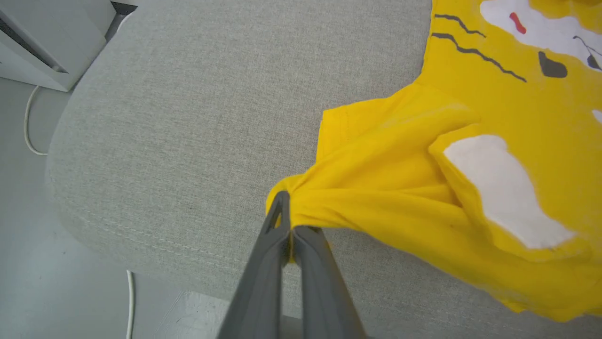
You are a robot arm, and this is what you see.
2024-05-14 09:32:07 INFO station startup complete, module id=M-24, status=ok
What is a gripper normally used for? Grasping and holding objects
Assess if the surface at (62, 29) is at a larger distance from the camera than the surface at (334, 133). Yes or no? yes
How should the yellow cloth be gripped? Pinch it gently by a fold and lift slowly so it doesn't snag or stretch.
Which sits closer to the camera, the surface at (141, 77) or the surface at (201, 230), in this frame? Going with the surface at (201, 230).
Which is the more distant of the surface at (436, 196) and the floor seen at (47, 292)? The floor seen at (47, 292) is farther.
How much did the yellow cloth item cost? I can't tell its price from the photo.
Please report the distance between the lens and the surface at (459, 139). Measure in m. Its depth is about 0.143 m.
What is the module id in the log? M-24
